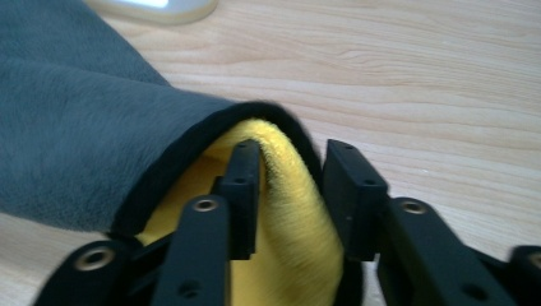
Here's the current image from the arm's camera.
[request] What distance is there between the cloth at pixel (281, 209) and the spot at pixel (394, 80)?
[reply] roughly 14.1 centimetres
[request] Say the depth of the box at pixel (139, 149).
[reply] not in frame
